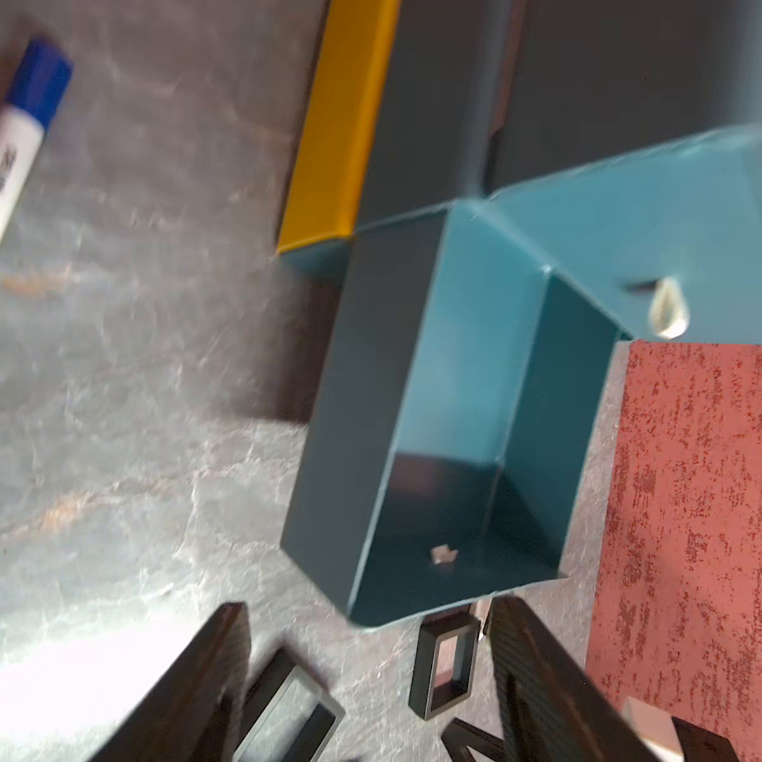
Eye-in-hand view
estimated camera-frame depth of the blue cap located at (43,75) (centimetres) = 17.6
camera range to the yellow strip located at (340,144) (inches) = 8.8
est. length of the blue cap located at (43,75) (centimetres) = 2.9
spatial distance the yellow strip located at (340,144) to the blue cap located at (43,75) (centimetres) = 12.8
